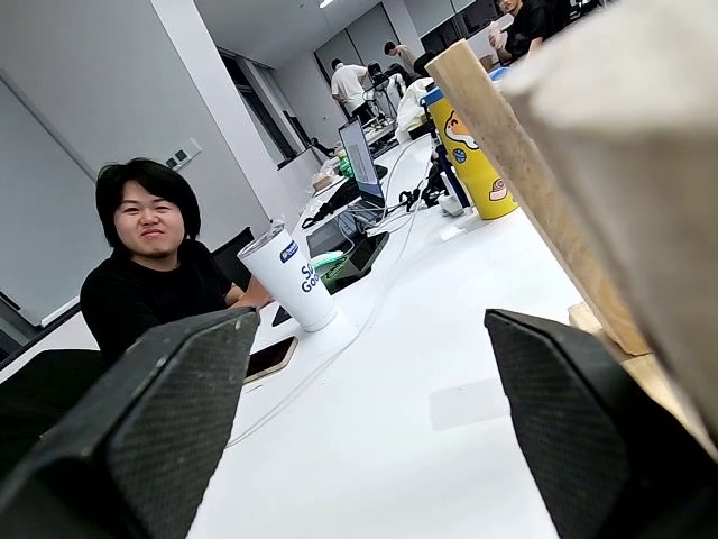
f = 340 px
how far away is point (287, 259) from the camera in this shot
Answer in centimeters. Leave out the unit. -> 48.0
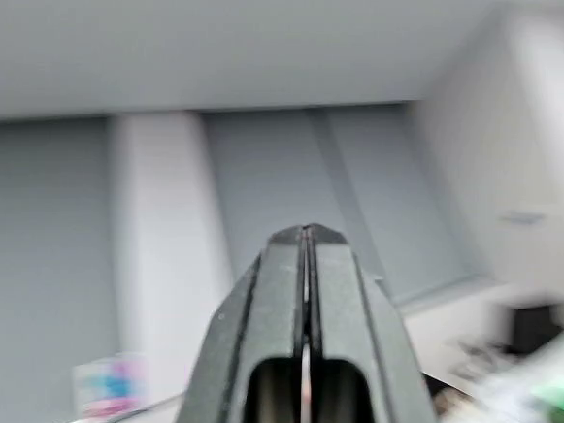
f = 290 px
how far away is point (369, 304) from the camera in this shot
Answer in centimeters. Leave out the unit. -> 6.1
